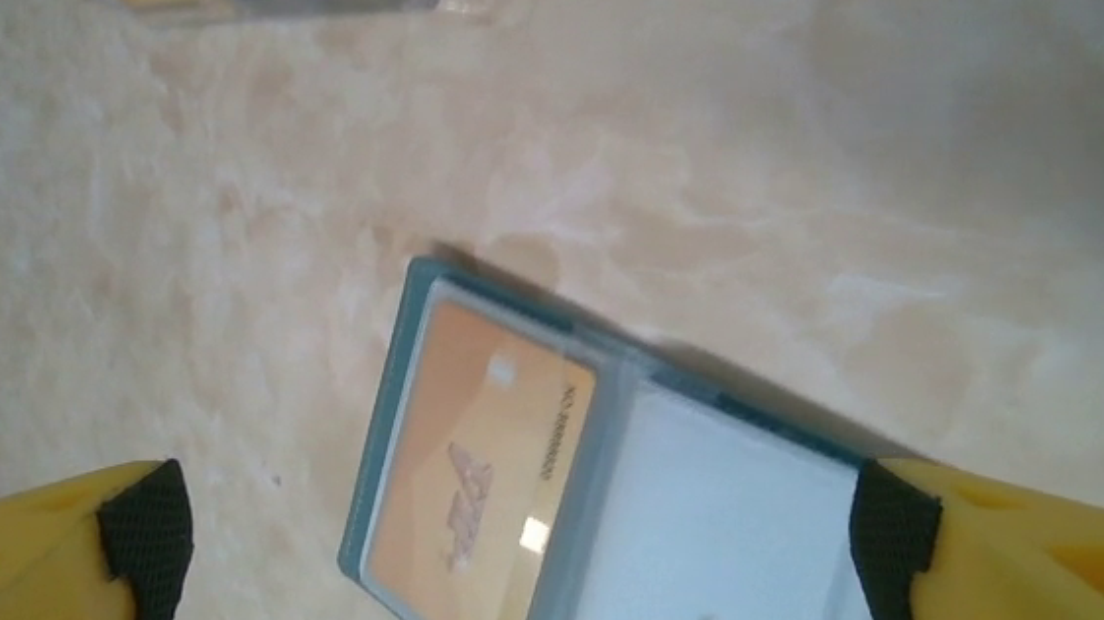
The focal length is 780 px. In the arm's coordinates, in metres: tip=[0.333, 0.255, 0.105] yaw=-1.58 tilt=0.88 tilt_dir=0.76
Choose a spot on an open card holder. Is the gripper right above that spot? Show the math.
Open card holder: pixel (735, 534)
Spot straight below the gripper: (792, 419)
Error right in the image ≈ -0.013 m
Error up in the image ≈ -0.024 m
Image right, in the arm's axes = (cos(yaw), sin(yaw)) = (cos(-1.58), sin(-1.58)) = (-0.009, -1.000)
Image up, in the arm's axes = (-sin(yaw), cos(yaw)) = (1.000, -0.009)
Move = error right * image right + error up * image up = -0.013 * (-0.009, -1.000) + (-0.024) * (1.000, -0.009) = (-0.024, 0.013) m
New position = tip + move = (0.333, 0.255) + (-0.024, 0.013) = (0.309, 0.268) m
Distance to move = sqrt((-0.024)^2 + 0.013^2) = 0.027 m
Lined up (within 0.02 m)? 0.027 >= 0.02, so no
